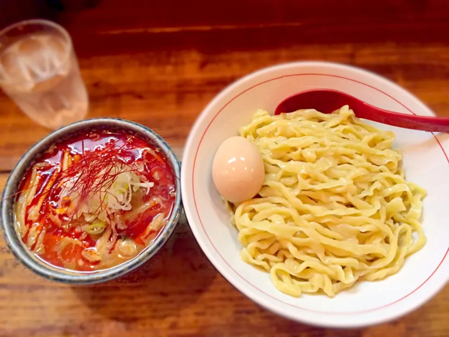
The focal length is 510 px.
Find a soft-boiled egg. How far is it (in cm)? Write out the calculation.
Pixel: (238, 169)
Edges: (236, 136), (239, 202)
Size in the image = sqrt((239 - 236)^2 + (202 - 136)^2) = 66 px
True size ≈ 5.5 cm
Depth = focal length * true size / size in the image = 510 * 5.5 / 66 = 42.5 cm
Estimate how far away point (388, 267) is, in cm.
41.7
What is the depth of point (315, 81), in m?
0.47
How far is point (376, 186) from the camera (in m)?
0.44
